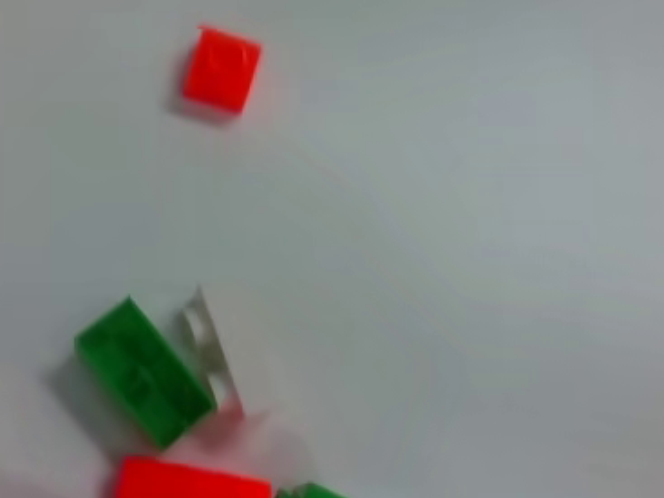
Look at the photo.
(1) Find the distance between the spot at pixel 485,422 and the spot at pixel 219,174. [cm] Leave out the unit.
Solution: 8.7
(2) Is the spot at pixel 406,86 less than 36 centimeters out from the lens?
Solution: Yes.
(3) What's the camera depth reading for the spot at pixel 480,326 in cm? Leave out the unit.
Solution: 27.3
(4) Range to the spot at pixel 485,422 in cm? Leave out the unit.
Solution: 26.7
